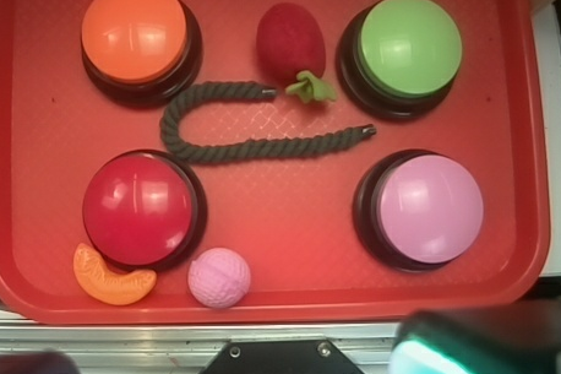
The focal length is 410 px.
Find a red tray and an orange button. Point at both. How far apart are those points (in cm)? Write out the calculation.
Red tray: pixel (50, 128), depth ≈ 29.1 cm
Orange button: pixel (135, 22), depth ≈ 25.8 cm
Difference across the image ≈ 9.3 cm
Depth difference = 29.1 - 25.8 = 3.3 cm
Total distance = √(difference across the image² + depth difference²) = √(9.3² + 3.3²) = 9.9 cm
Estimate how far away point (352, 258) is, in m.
0.291
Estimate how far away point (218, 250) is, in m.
0.269
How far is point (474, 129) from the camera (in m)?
0.296
